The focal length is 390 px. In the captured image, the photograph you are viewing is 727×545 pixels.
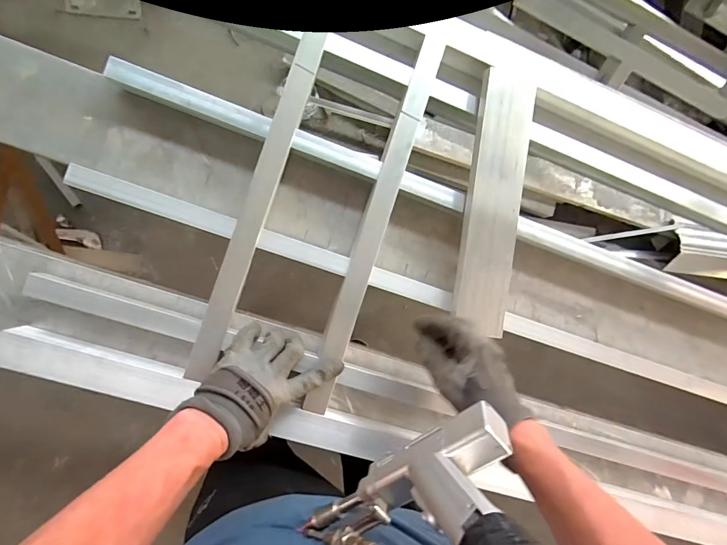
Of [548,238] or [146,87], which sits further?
[548,238]

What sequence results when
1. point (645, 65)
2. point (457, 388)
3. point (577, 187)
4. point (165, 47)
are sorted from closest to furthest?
point (457, 388) < point (645, 65) < point (165, 47) < point (577, 187)

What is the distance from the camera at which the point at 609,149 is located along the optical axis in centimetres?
60.9

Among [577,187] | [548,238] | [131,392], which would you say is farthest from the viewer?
[577,187]

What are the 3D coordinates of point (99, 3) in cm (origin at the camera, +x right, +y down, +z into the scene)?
(-75.0, -76.5, 110.8)

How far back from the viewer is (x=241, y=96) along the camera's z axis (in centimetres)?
117.6

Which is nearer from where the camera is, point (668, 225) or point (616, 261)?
point (616, 261)

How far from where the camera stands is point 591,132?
59.9 centimetres

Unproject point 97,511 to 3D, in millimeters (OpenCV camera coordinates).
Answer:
(-190, 171, 278)

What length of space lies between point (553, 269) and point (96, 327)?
635mm

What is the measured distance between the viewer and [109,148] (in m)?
0.496

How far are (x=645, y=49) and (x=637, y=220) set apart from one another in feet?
2.497

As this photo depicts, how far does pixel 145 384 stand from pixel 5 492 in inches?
43.49

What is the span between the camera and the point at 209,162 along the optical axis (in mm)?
511

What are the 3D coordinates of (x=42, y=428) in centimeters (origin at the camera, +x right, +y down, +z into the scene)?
(-91.6, 44.6, 111.3)

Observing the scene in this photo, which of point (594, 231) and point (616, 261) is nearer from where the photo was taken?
point (616, 261)

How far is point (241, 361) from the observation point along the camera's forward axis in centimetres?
45.4

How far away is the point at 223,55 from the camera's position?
1.153 metres

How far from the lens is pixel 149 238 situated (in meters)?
1.171

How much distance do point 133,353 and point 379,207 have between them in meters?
0.369

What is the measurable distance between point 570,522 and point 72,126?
2.230 ft

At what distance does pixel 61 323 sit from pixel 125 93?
29.9 centimetres

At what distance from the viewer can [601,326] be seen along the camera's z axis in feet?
2.051
